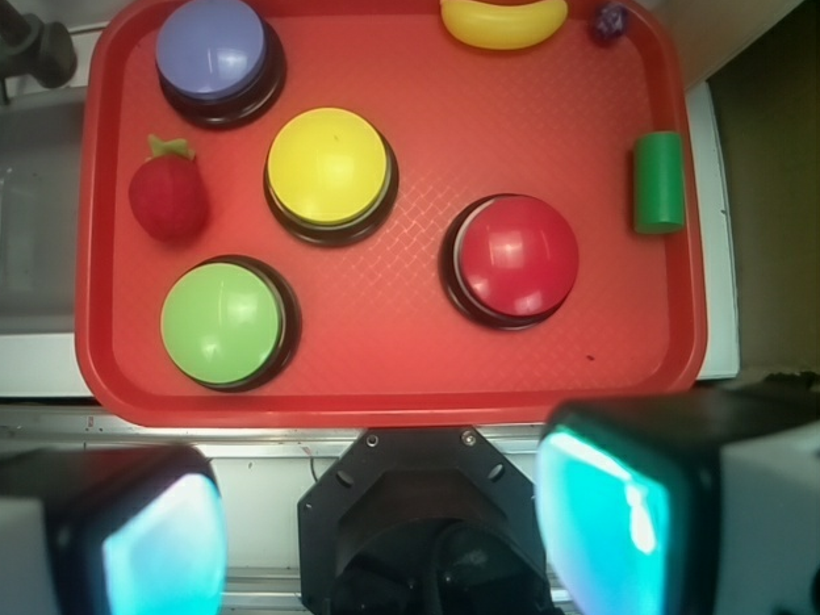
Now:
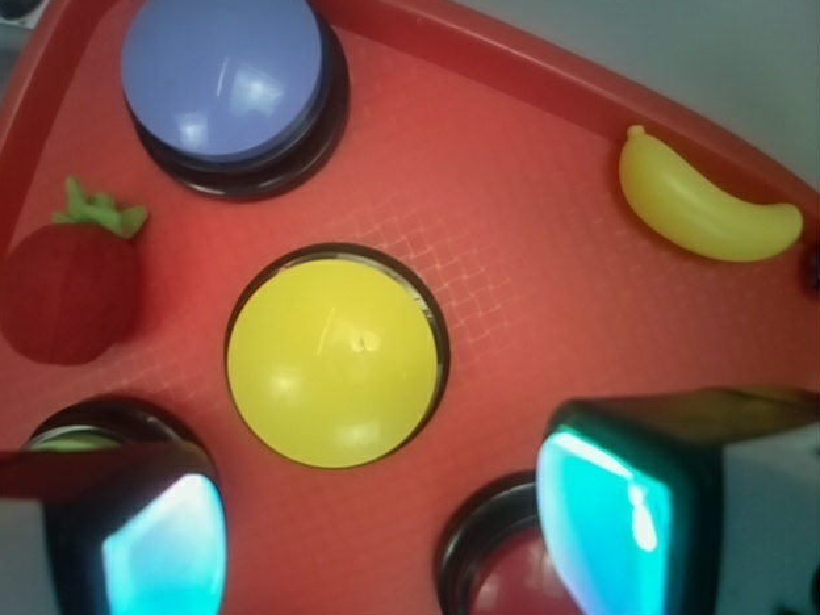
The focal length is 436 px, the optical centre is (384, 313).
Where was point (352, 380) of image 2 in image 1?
[340, 164]
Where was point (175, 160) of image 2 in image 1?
[203, 108]
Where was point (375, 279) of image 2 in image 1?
[331, 113]
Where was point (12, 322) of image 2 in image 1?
[146, 214]
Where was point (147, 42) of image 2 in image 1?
[168, 51]
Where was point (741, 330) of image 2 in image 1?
[565, 82]
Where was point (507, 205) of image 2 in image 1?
[393, 69]
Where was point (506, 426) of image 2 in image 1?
[447, 187]
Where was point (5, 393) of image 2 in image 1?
[141, 295]
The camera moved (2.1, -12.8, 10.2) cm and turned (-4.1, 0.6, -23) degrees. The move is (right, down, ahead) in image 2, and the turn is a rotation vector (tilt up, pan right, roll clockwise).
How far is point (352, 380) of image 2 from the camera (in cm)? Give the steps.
Same point in image 1: (340, 164)
Lens distortion: small
With the camera's turn undone = (340, 164) rotated by (4.1, -0.6, 23) degrees = (404, 122)
Disparity in y = 122 − 380 = -258 px
Pixels from centre = 122 − 313 = -191 px
Depth = (focal length × move down − pixels from centre × move ahead) ÷ disparity = (436 × (-12.8) − (-191) × 10.2) ÷ (-258) = (-5580.8 − (-1948.2)) ÷ (-258) = -3632.6 ÷ (-258) = 14.1 cm
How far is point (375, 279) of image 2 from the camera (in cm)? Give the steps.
Same point in image 1: (331, 113)
Lens distortion: small
With the camera's turn undone = (331, 113) rotated by (4.1, -0.6, 23) degrees = (416, 69)
Disparity in y = 69 − 279 = -210 px
Pixels from centre = 69 − 313 = -244 px
Depth = (focal length × move down − pixels from centre × move ahead) ÷ disparity = (436 × (-12.8) − (-244) × 10.2) ÷ (-210) = (-5580.8 − (-2488.8)) ÷ (-210) = -3092 ÷ (-210) = 14.7 cm
